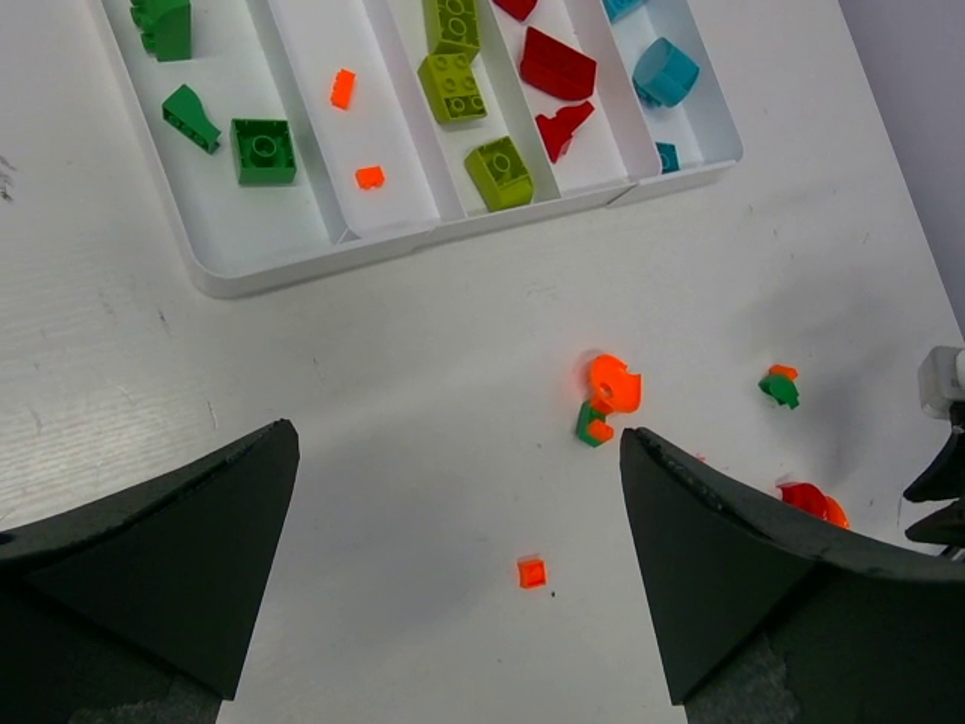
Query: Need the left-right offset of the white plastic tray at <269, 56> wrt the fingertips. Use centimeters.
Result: left 13.2 cm
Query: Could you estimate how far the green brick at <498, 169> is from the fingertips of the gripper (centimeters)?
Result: 30.1 cm
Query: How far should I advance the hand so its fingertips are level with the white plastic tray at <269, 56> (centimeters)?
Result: 30.3 cm
